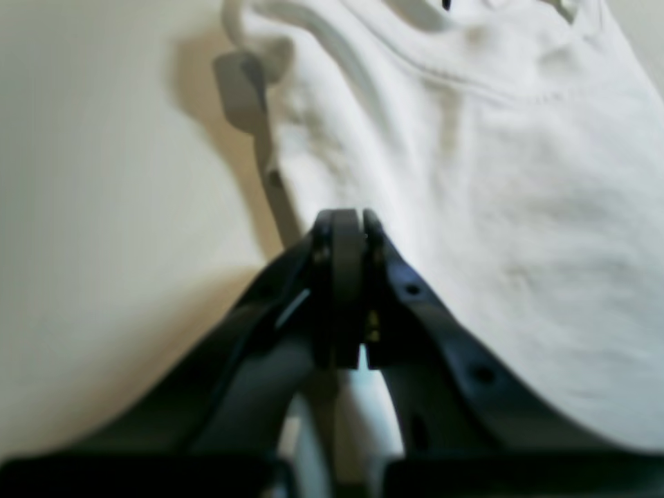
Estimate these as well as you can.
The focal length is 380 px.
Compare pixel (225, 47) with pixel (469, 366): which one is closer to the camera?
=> Pixel (469, 366)
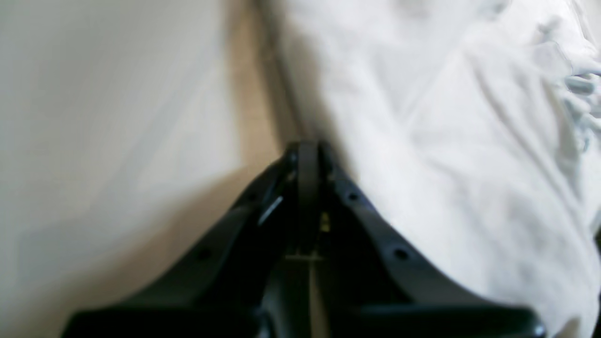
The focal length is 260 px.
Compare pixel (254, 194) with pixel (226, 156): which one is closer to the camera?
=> Pixel (254, 194)
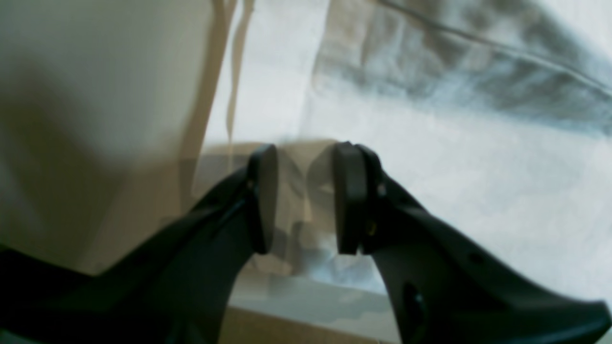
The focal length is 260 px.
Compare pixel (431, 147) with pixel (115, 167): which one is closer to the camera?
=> Pixel (431, 147)
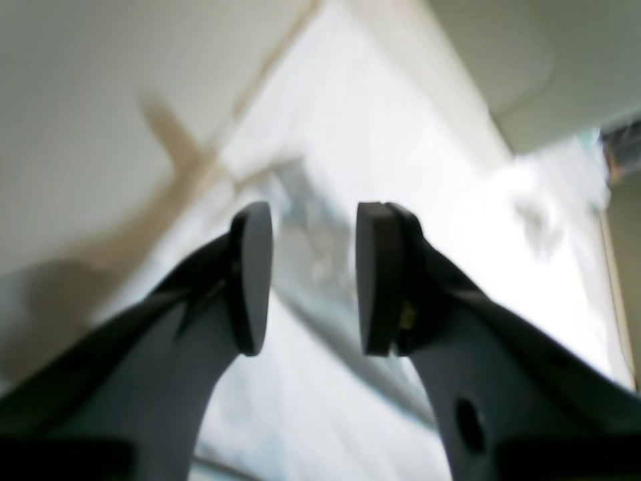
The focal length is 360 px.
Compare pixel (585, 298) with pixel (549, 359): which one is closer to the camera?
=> Pixel (549, 359)
